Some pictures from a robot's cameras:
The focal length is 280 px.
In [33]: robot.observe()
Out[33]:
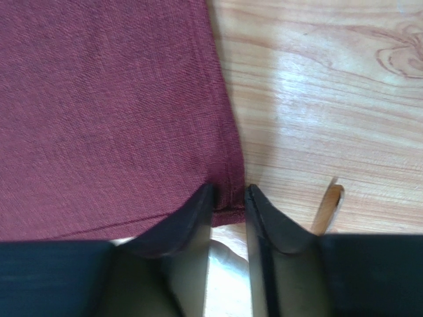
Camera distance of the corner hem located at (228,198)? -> 15.1 centimetres
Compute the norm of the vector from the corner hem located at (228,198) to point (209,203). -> 2.0 centimetres
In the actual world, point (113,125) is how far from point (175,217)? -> 6.4 centimetres
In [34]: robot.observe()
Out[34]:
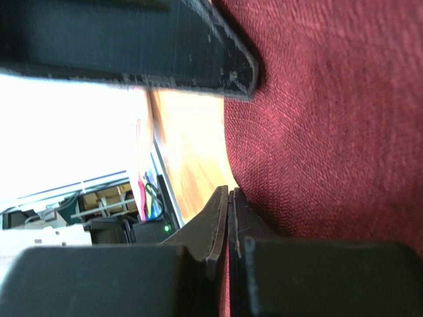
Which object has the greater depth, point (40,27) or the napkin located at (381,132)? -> point (40,27)
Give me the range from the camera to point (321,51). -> 6.8 centimetres
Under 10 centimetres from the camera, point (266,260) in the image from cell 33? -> yes
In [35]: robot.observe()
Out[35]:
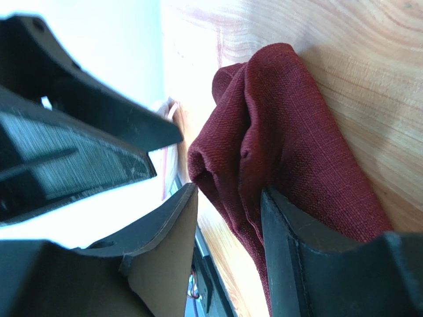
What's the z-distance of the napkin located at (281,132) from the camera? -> 13.9 centimetres
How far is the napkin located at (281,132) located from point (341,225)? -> 5.1 centimetres
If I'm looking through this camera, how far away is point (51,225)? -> 61.4 centimetres
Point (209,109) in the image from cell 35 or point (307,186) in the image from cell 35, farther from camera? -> point (209,109) in the image from cell 35
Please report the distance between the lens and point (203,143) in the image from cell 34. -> 19.9 centimetres
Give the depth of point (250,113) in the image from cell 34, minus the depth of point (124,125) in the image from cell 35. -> -6.8 centimetres
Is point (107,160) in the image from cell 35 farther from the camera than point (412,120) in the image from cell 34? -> yes
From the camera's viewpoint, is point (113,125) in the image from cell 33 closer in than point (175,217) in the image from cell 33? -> no
